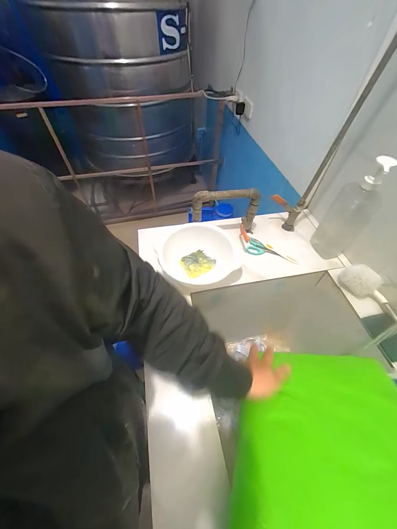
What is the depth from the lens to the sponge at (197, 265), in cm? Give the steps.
Edge pixels: (185, 273), (215, 259)
Physical size across the view ~ 9.2 cm
Apparent size = sqrt((215 - 185)**2 + (273 - 259)**2) = 33 px
Focal length ~ 210 px
Distance from the camera = focal length * physical size / apparent size = 210 * 9.2 / 33 = 58.5 cm
